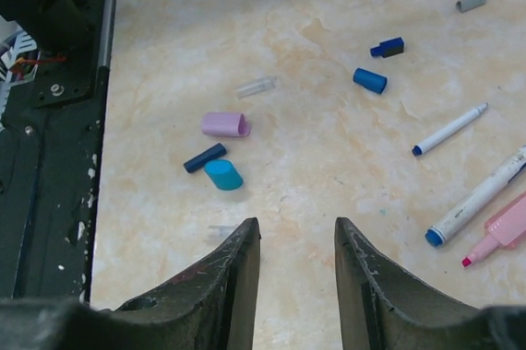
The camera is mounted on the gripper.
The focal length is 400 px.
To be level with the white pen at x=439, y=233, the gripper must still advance 8.0 cm.
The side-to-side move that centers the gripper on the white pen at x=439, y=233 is 10.4 cm right.
